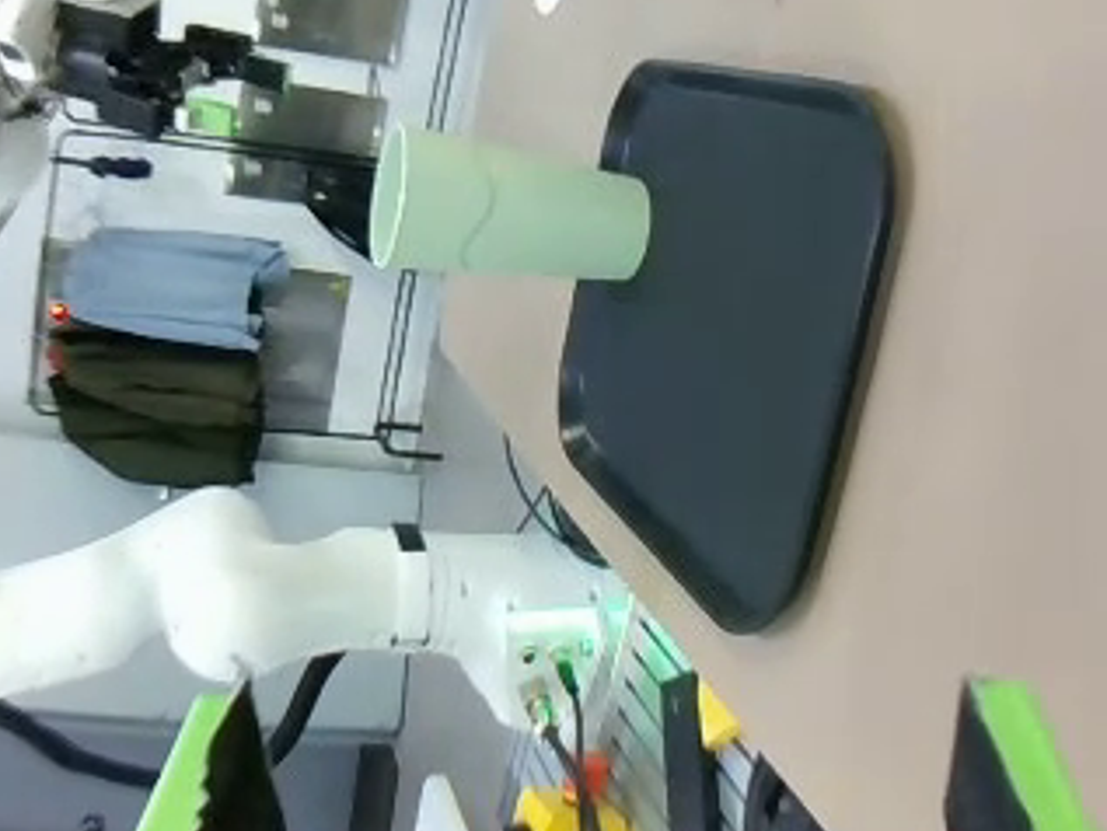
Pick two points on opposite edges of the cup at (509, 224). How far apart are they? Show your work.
Actual size ≈ 7.2 cm
Edges: (505, 274), (516, 153)
Size in pixels = √((516 - 505)² + (274 - 153)²) = 121 px
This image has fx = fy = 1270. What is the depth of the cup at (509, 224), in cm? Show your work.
Depth = focal length · actual size / size in pixels = 1270 · 7.2 / 121 = 75.6 cm
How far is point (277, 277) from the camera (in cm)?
429.6
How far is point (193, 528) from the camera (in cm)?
101.4
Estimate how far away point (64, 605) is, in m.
1.019
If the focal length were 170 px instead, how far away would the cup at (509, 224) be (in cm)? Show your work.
Depth = focal length · actual size / size in pixels = 170 · 7.2 / 121 = 10.1 cm
